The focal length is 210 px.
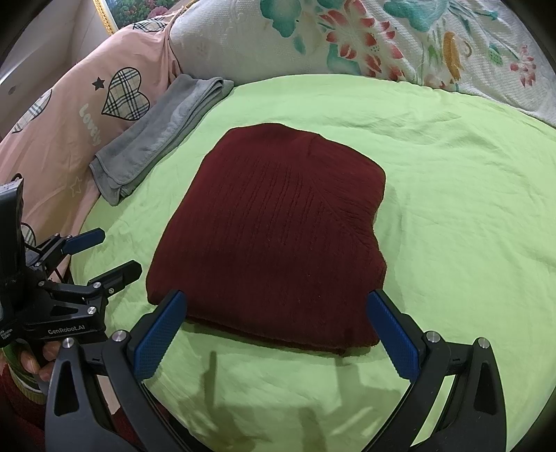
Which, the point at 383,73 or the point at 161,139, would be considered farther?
the point at 161,139

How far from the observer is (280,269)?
0.17m

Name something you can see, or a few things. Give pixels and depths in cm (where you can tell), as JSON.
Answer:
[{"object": "white floral quilt", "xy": [365, 38]}, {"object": "dark red sweater", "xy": [275, 236], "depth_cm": 17.7}, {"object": "green sheet", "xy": [452, 181], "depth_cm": 20.5}]

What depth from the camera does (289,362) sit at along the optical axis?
160 mm

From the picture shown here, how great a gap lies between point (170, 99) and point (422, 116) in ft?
2.37

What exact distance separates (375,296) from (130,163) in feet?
1.87

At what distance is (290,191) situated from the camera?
7.89 inches

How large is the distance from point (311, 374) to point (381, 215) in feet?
0.60

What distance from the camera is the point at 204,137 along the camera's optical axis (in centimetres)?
45.8

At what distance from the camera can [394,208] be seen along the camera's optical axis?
8.68 inches

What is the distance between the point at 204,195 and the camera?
21.0 centimetres

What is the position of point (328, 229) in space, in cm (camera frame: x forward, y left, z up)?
(17.6, -4.5, 0.0)

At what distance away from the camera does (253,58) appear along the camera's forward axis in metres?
0.46

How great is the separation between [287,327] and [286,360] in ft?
0.14

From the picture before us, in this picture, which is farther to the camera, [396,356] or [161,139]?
[161,139]

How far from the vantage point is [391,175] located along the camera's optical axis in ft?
0.82

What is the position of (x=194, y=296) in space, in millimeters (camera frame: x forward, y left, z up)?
(168, 70, -58)

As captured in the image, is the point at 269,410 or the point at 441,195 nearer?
the point at 269,410
